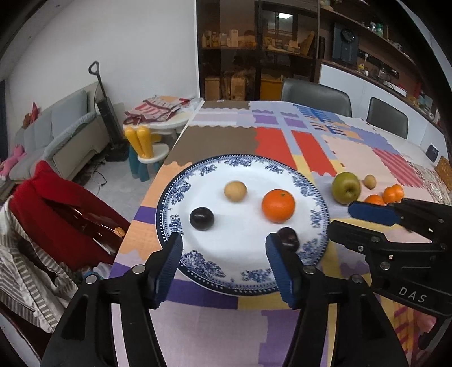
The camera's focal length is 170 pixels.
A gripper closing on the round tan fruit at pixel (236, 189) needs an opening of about 3 centimetres.
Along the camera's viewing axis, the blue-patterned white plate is 17 centimetres out.
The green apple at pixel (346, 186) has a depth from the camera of 20 centimetres.
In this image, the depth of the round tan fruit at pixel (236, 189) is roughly 21 centimetres.
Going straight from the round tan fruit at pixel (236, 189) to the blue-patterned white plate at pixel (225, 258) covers 8 centimetres.
